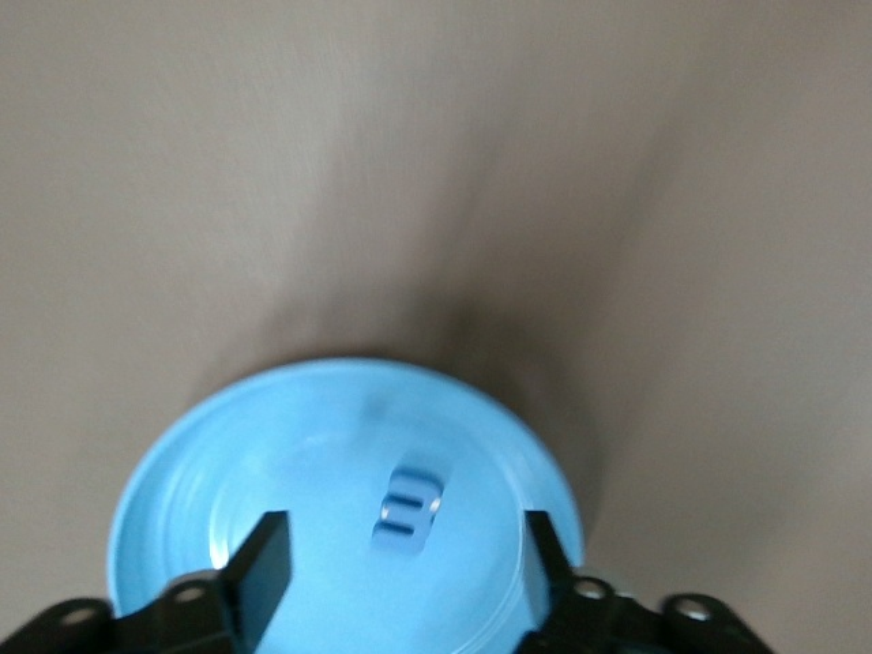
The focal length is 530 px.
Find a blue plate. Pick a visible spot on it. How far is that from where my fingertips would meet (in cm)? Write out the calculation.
Where the fingertips would meet: at (407, 532), depth ~ 16.4 cm
Blue plate: at (406, 477), depth ~ 22.9 cm
Forward = object depth - fingertip depth = 22.9 - 16.4 = 6.5 cm
Right of the fingertips ~ -0.4 cm
Down from the fingertips ~ 0.0 cm
Distance = sqrt(forward**2 + right**2 + down**2) = sqrt(6.5**2 + (-0.4)**2 + 0.0**2) = 6.5 cm
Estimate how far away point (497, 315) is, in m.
0.23
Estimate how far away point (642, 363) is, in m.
0.24
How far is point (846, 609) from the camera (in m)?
0.28
